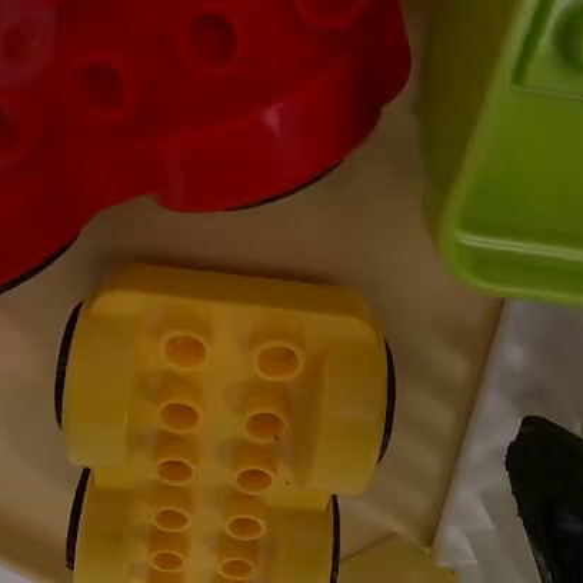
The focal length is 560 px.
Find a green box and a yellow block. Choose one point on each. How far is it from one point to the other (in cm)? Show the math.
Green box: pixel (550, 103), depth: about 7.3 cm
Yellow block: pixel (227, 396), depth: about 10.1 cm
Difference across the image: about 6.3 cm
Depth difference = 10.1 - 7.3 = 2.8 cm
Total distance = sqrt(difference across the image^2 + depth difference^2) = sqrt(6.3^2 + 2.8^2) = 6.9 cm
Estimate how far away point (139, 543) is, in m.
0.124
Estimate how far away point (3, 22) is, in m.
0.071
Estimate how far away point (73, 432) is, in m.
0.097
